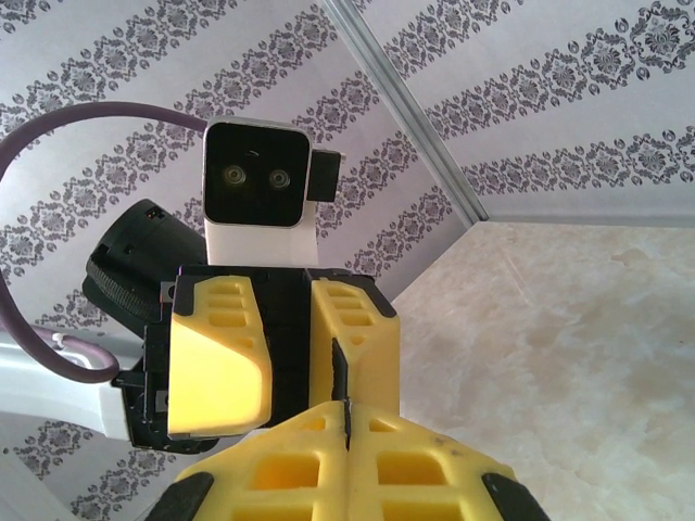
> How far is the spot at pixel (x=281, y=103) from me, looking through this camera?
29.9 inches.
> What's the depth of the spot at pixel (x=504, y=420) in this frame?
17.0 inches.
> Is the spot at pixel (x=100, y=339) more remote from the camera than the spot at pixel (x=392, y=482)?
Yep.
